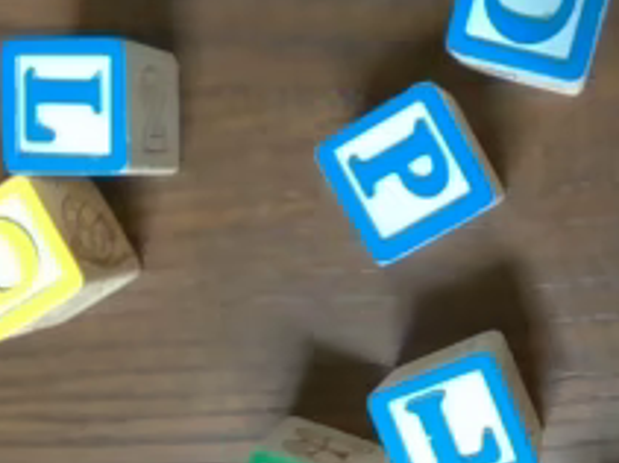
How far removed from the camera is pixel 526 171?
22.6 cm

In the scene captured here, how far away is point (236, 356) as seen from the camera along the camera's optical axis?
0.249 m

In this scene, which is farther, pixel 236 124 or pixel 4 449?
pixel 4 449

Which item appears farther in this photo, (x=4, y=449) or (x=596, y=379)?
(x=4, y=449)

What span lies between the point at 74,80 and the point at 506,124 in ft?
0.324

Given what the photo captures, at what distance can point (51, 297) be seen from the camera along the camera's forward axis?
226 mm

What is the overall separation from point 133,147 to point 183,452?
0.083 metres

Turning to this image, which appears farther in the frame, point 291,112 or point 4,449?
point 4,449

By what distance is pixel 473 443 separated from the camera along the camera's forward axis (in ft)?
0.665

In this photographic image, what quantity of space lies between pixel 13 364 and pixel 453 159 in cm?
13.7

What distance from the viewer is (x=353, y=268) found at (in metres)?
0.239

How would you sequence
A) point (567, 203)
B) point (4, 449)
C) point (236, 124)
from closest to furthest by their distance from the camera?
1. point (567, 203)
2. point (236, 124)
3. point (4, 449)

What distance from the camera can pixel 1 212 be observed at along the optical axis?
0.229m

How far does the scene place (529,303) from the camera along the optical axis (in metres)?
0.228

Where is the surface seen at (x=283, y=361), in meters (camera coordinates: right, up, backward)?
(-0.006, -0.033, -0.245)

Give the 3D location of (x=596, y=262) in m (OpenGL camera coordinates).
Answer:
(0.069, -0.007, -0.222)

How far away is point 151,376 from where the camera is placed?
25.5 centimetres

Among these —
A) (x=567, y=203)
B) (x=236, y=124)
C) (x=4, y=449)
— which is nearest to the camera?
(x=567, y=203)

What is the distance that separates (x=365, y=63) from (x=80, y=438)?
0.408 feet

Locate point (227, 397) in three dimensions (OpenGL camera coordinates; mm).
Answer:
(-20, -43, -250)

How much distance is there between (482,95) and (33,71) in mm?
102

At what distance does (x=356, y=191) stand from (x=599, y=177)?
61 millimetres

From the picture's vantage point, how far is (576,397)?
0.226m
